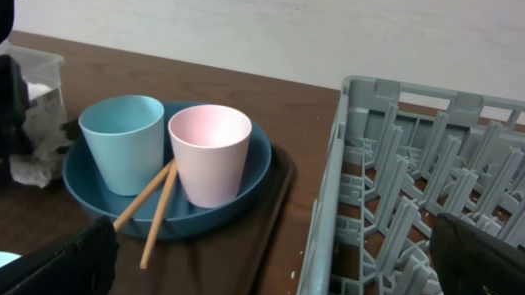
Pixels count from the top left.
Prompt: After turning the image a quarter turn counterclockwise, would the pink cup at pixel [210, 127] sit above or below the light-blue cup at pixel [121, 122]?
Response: above

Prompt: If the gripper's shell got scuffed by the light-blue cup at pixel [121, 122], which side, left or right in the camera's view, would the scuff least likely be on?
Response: right

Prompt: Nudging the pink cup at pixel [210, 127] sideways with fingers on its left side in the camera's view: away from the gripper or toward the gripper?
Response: toward the gripper

